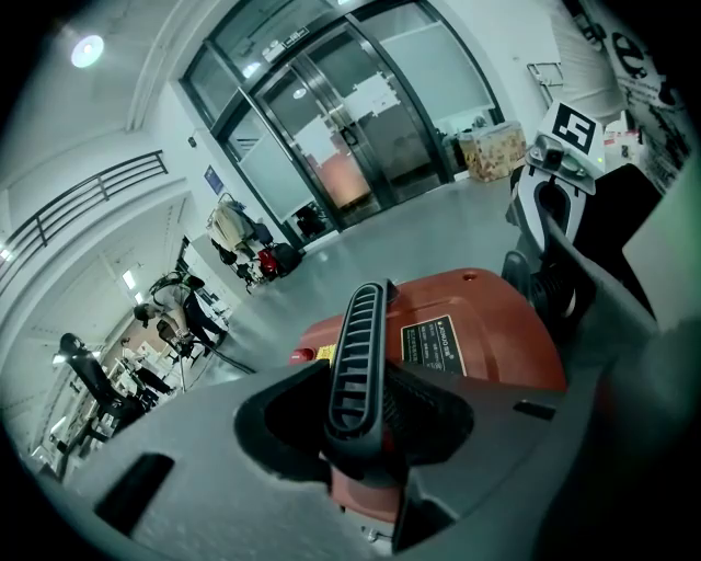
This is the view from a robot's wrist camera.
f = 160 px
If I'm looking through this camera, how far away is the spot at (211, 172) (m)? 2.0
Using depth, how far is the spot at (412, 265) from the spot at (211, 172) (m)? 3.3
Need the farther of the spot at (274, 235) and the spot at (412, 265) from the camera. spot at (274, 235)
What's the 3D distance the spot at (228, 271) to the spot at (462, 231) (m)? 4.0
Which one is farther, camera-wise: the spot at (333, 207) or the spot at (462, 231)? spot at (333, 207)
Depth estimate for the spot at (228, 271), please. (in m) 3.1
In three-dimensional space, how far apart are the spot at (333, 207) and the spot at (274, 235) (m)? 1.1
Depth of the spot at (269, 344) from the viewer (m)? 1.1
